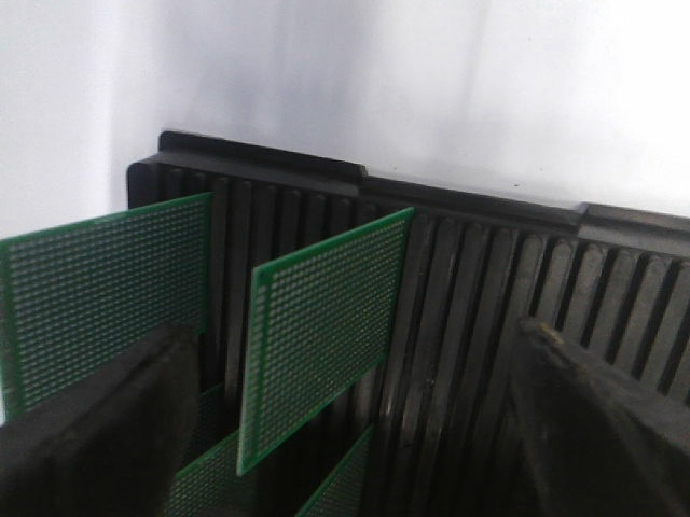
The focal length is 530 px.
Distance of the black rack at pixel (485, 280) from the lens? 181 mm
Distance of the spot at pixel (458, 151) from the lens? 205 mm
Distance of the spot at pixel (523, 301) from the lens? 179 mm
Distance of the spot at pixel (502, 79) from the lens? 197 mm
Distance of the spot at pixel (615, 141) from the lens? 193 mm
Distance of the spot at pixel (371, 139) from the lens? 212 mm
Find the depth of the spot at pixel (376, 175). 215 mm
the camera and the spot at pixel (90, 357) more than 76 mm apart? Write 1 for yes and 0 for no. 1
